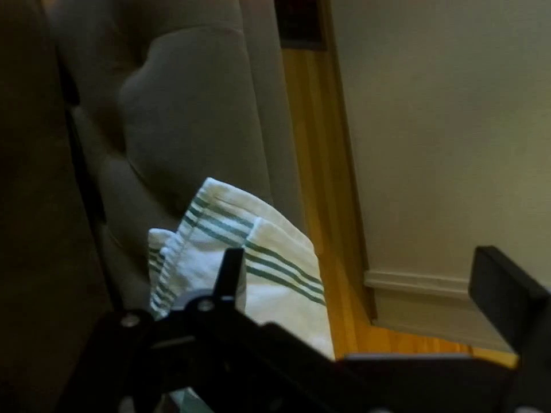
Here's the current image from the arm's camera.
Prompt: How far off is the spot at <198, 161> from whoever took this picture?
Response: approximately 442 mm

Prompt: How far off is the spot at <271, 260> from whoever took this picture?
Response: approximately 429 mm

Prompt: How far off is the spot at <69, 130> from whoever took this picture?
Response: approximately 543 mm

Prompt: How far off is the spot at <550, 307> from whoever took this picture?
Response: approximately 114 mm

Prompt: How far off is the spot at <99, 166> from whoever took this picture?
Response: approximately 525 mm

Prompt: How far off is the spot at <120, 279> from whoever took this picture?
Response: approximately 596 mm

